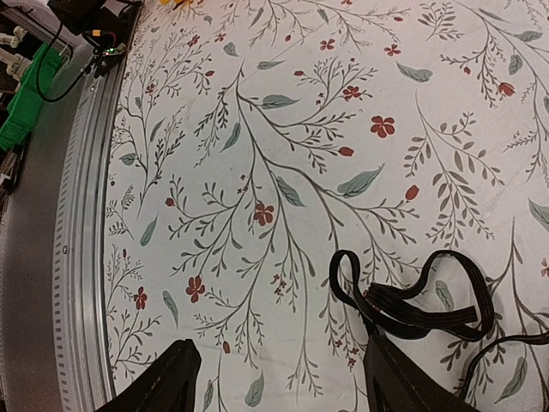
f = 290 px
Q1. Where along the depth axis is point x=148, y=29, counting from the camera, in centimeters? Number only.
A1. 38.5

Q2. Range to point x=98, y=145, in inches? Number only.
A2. 13.0

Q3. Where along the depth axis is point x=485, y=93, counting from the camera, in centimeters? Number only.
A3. 14.7

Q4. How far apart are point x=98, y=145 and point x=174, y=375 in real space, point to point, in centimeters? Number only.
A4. 34.8

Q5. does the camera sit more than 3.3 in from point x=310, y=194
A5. Yes.

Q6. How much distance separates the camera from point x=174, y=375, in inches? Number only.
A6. 3.0

